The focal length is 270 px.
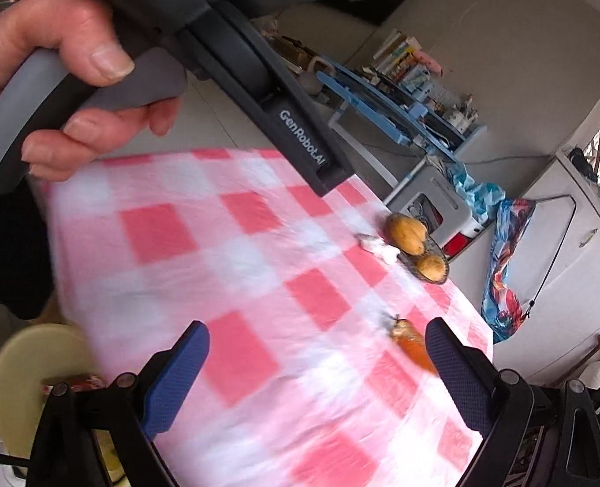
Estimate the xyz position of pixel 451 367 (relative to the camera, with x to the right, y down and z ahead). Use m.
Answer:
(0.055, 0.046, 0.080)

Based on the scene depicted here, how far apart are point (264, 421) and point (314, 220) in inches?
9.45

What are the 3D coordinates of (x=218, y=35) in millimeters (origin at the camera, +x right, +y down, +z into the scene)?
(-25, -62, 60)

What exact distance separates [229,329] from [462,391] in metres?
0.151

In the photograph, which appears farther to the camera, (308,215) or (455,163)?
(455,163)

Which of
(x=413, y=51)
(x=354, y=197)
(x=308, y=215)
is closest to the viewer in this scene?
(x=308, y=215)

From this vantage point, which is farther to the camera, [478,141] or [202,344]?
[478,141]

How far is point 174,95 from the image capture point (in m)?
0.098

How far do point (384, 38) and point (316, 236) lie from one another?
5.848 ft

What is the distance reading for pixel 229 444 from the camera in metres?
0.122

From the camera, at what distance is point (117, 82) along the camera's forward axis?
7.4cm

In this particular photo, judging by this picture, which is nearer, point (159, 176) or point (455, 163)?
point (159, 176)

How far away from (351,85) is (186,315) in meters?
1.308

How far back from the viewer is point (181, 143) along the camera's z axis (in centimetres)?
102.4

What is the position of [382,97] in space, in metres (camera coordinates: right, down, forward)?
(0.337, -0.616, 0.977)

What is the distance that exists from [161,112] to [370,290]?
0.886 feet

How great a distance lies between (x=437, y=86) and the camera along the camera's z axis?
120.5 centimetres

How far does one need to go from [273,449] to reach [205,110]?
1.592 metres

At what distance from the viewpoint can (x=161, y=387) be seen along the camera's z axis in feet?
0.223

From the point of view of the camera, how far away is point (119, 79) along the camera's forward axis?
0.072 metres

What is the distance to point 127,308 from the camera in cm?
14.3

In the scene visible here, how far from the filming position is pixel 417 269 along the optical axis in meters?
0.376

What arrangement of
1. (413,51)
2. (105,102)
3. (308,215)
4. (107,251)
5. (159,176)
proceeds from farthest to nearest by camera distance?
(413,51)
(308,215)
(159,176)
(107,251)
(105,102)
